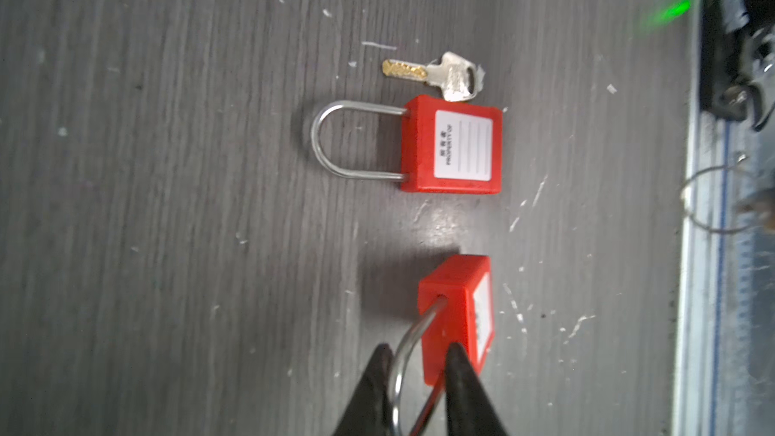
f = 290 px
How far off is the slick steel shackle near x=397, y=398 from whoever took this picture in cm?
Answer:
7.8
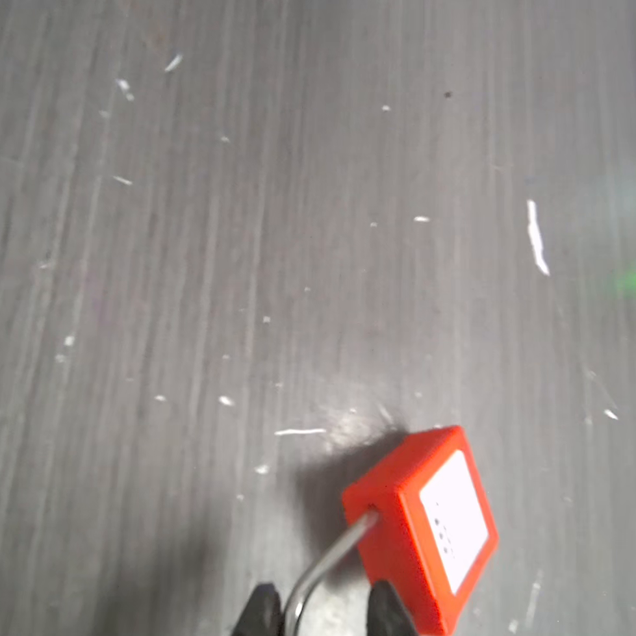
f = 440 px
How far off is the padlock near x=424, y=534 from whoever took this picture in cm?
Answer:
11.3
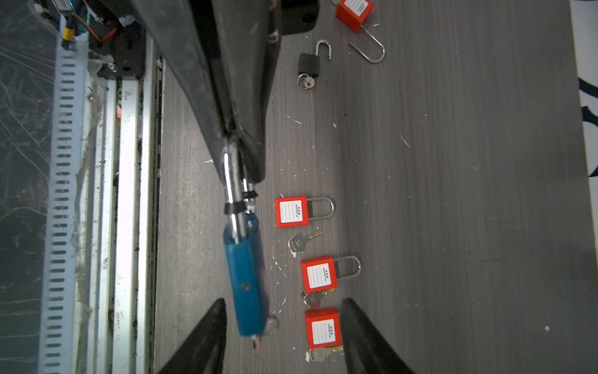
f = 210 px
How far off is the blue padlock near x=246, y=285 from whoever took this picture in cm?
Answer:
7.5
